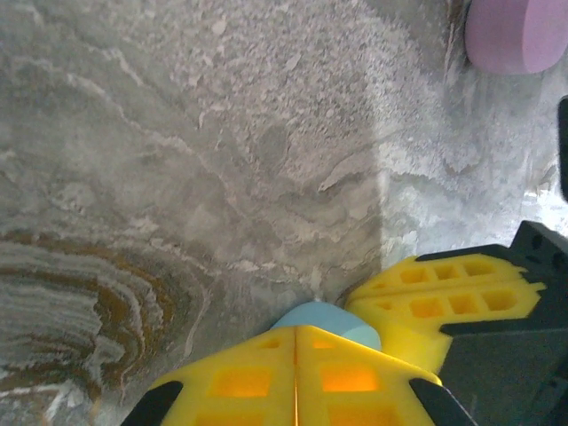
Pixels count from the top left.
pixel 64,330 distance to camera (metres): 0.075
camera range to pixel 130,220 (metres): 0.078
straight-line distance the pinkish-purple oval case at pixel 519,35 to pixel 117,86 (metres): 0.139
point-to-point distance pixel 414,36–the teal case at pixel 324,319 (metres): 0.104
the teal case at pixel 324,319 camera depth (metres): 0.109
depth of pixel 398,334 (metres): 0.114
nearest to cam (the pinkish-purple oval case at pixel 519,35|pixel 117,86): pixel 117,86
